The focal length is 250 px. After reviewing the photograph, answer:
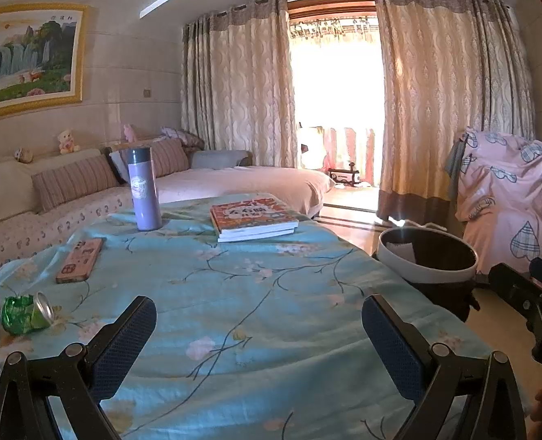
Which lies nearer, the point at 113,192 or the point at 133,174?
the point at 133,174

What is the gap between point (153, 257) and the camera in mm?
417

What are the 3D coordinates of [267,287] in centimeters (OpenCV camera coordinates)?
(-0.5, 9.4, 34.2)

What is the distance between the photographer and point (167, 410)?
153 millimetres

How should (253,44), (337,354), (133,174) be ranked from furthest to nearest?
(253,44)
(133,174)
(337,354)

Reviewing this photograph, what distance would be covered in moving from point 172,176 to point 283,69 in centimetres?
139.7

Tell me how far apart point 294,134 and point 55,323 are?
223.8 centimetres

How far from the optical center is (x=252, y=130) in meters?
2.37

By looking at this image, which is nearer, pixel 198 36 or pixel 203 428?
pixel 203 428

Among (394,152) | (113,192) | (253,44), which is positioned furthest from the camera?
(253,44)

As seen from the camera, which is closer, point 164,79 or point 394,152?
point 394,152

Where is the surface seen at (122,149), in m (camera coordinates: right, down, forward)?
(-1.297, -0.635, 1.884)

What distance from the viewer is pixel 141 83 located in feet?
6.99

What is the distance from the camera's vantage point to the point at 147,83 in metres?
2.20

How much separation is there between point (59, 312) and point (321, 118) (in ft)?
11.73

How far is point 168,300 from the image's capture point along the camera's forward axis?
12.10 inches

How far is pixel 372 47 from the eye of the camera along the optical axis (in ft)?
7.49

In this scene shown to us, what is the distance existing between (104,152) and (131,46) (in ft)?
4.02

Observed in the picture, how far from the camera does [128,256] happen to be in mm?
417

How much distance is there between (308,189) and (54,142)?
211.9 centimetres

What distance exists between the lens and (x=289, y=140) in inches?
88.19

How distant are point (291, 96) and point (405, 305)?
217.8cm

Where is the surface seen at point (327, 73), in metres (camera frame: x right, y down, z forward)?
(0.755, -1.894, 2.821)
